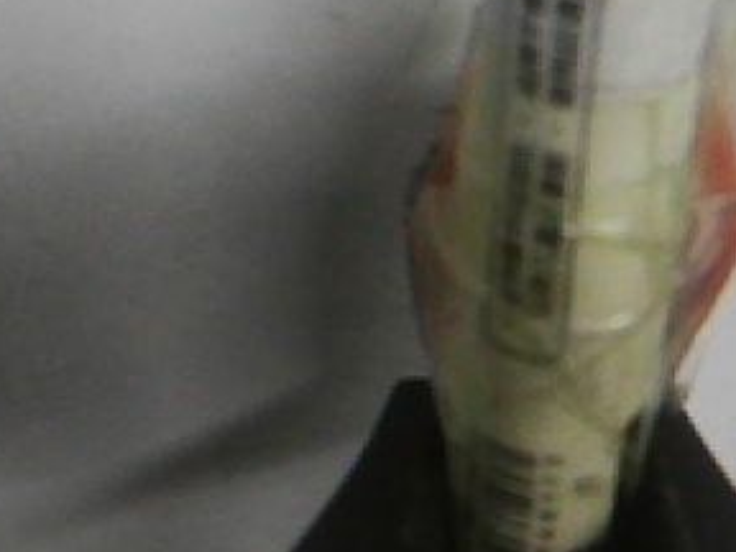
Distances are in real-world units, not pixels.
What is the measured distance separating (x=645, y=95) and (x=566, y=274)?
0.046 feet

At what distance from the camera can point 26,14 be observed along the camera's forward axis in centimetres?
10.8

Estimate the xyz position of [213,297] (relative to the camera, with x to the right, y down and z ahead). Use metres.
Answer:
(-0.015, 0.002, 0.129)

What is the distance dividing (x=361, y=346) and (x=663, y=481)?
0.048 meters

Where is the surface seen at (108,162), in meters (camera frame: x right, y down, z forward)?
(-0.023, -0.010, 0.118)

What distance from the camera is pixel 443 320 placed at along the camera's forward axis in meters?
0.095

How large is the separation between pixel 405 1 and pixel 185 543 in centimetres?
7.1

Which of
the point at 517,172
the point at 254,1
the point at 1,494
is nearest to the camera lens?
the point at 517,172

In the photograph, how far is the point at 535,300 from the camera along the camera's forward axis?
8.7cm

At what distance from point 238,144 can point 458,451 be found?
0.122 feet

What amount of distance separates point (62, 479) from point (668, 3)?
9.2 centimetres

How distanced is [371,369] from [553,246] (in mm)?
57

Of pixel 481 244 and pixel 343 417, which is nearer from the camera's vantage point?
pixel 481 244

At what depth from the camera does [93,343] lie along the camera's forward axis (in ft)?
0.429

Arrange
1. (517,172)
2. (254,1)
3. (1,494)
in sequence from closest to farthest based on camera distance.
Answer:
(517,172) → (254,1) → (1,494)

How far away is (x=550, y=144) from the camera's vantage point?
0.080 metres

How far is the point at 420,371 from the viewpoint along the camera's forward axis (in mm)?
140

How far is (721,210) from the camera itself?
9.9 cm

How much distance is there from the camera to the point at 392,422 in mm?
107

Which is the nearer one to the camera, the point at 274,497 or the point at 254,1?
the point at 254,1

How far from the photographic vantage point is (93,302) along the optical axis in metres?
0.128

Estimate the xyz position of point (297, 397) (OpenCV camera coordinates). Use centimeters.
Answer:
(-0.7, 1.3, 14.0)

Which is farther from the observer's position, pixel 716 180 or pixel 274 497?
pixel 274 497
